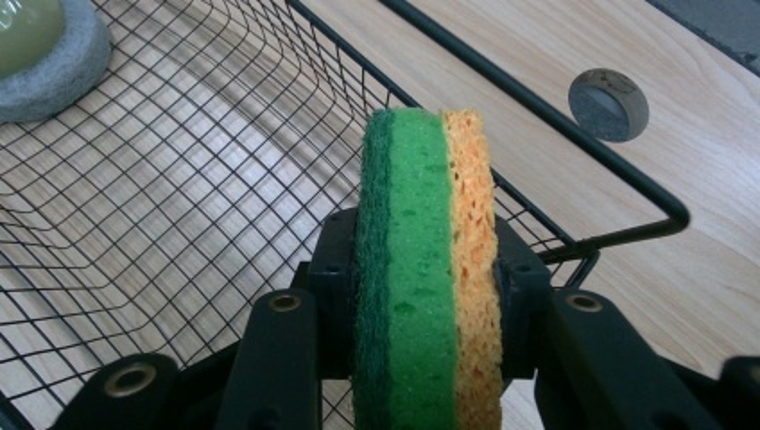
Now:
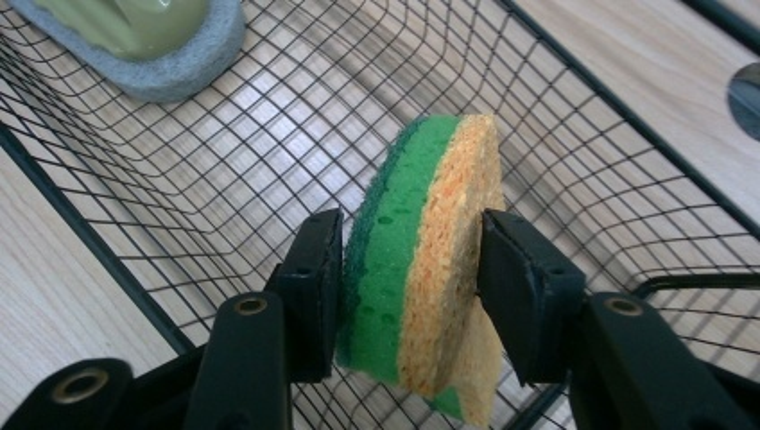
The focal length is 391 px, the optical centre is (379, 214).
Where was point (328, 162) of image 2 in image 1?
[192, 172]
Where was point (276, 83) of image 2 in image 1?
[143, 100]
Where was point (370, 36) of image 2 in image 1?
[235, 53]
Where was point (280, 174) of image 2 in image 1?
[143, 187]
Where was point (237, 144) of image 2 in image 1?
[100, 160]
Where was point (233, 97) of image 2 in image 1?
[98, 115]
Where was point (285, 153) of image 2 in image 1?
[150, 167]
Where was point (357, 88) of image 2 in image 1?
[224, 103]
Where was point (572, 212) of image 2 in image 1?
hidden
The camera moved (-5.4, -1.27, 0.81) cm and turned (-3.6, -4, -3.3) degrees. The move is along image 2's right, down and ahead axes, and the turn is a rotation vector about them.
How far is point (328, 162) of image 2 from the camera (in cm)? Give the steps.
In image 1: (192, 172)
Lens distortion: small
Corrected for the turn = (192, 172) rotated by (3.6, 4, 3.3) degrees = (226, 139)
Disparity in x = 226 − 328 = -102 px
Pixels from centre = 226 − 379 = -153 px
Depth = (focal length × move right − pixels from centre × move ahead) / disparity = (391 × (-5.4) − (-153) × 0.81) / (-102) = (-2111.4 − (-123.93)) / (-102) = -1987.47 / (-102) = 19.5 cm
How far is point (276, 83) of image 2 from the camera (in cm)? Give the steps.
In image 1: (143, 100)
Lens distortion: small
Corrected for the turn = (143, 100) rotated by (3.6, 4, 3.3) degrees = (182, 65)
Disparity in x = 182 − 276 = -94 px
Pixels from centre = 182 − 379 = -197 px
Depth = (focal length × move right − pixels from centre × move ahead) / disparity = (391 × (-5.4) − (-197) × 0.81) / (-94) = (-2111.4 − (-159.57)) / (-94) = -1951.83 / (-94) = 20.8 cm
